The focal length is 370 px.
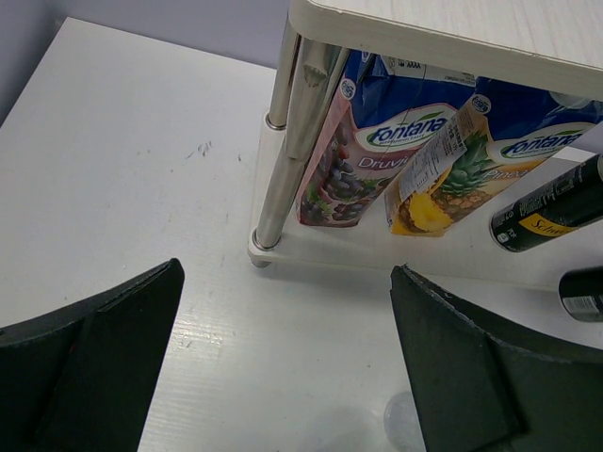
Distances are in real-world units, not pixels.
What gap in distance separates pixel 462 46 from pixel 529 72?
0.036 m

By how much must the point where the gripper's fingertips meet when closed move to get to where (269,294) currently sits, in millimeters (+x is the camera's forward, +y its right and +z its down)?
(292, -30, 61)

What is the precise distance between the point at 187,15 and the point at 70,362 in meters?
0.560

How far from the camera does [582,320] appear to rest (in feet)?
1.270

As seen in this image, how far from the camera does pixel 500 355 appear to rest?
68 mm

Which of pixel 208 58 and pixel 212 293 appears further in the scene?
pixel 208 58

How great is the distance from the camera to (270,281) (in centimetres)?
44.8

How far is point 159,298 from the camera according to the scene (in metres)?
0.127

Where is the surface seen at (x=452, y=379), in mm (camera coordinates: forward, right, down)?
(90, 37, 37)

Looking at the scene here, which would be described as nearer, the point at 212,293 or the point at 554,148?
the point at 554,148

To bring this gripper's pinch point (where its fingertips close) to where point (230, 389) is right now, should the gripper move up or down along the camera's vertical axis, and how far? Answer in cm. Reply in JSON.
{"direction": "down", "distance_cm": 15.4}

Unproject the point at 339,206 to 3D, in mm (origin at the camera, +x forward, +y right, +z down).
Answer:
(354, 38, -21)

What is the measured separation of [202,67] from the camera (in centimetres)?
55.7

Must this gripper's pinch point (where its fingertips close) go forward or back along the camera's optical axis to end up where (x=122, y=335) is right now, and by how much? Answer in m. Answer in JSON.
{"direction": "back", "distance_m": 0.049}

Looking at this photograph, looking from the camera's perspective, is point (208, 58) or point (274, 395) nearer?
point (274, 395)

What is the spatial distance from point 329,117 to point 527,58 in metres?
0.150

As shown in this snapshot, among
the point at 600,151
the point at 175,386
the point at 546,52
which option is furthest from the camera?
the point at 600,151

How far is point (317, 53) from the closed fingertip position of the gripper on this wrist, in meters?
0.101

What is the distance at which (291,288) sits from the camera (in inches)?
17.69

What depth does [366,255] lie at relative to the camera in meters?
0.414

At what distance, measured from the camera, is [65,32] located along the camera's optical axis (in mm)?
535

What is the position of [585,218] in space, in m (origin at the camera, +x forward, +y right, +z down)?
(0.353, 0.277, -0.009)

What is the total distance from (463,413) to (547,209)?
0.366m

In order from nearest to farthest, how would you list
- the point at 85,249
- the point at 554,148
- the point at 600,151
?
the point at 554,148 → the point at 85,249 → the point at 600,151

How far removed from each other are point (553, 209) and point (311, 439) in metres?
0.345

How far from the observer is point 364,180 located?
0.993 feet

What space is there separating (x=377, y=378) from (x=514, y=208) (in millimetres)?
250
